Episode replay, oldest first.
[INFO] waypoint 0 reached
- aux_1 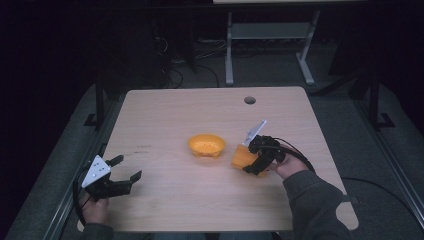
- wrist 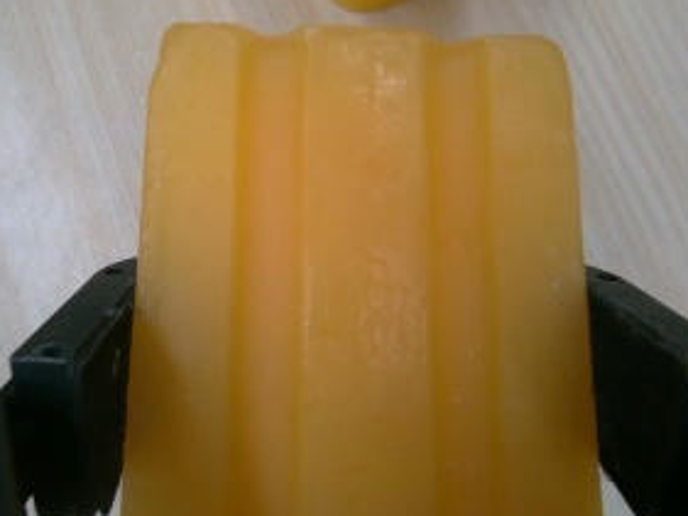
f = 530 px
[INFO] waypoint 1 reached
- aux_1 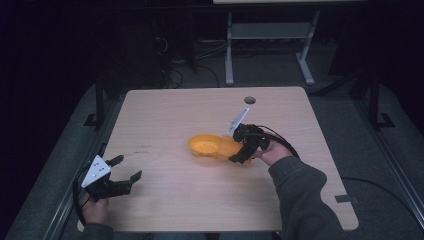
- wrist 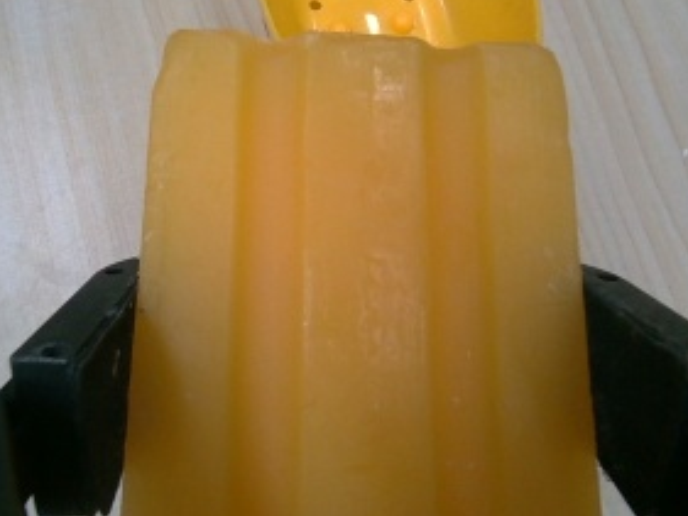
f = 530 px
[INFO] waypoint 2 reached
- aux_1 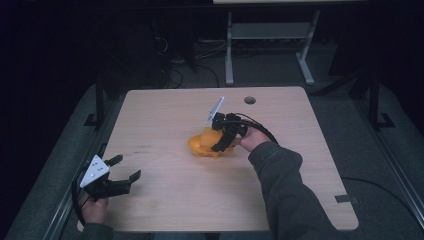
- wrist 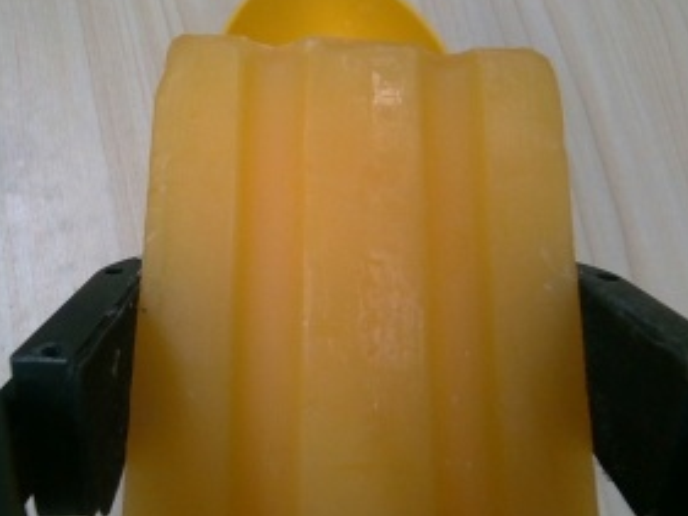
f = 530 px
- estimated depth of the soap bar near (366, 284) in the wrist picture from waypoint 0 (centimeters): 7.6
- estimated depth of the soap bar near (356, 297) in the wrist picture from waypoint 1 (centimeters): 7.6
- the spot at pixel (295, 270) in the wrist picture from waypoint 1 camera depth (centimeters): 7.6
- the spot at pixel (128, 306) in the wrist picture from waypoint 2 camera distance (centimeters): 7.3
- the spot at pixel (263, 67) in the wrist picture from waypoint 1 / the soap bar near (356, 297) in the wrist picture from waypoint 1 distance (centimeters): 3.8
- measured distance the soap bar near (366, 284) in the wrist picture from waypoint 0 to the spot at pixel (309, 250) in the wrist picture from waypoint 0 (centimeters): 0.9
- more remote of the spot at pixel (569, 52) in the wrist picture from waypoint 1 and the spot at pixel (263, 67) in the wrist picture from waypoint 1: spot at pixel (569, 52) in the wrist picture from waypoint 1
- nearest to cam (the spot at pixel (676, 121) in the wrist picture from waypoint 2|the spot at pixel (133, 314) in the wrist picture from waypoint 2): spot at pixel (133, 314) in the wrist picture from waypoint 2
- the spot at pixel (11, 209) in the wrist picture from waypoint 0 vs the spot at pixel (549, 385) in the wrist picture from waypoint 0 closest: spot at pixel (549, 385) in the wrist picture from waypoint 0
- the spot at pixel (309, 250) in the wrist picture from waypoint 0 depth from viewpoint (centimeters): 7.6
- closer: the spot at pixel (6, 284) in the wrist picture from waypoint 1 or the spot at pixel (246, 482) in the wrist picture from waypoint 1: spot at pixel (246, 482) in the wrist picture from waypoint 1
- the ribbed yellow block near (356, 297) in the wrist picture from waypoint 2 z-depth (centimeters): 7.6
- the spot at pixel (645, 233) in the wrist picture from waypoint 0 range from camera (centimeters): 17.9
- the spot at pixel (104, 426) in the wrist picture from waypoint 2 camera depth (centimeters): 6.6
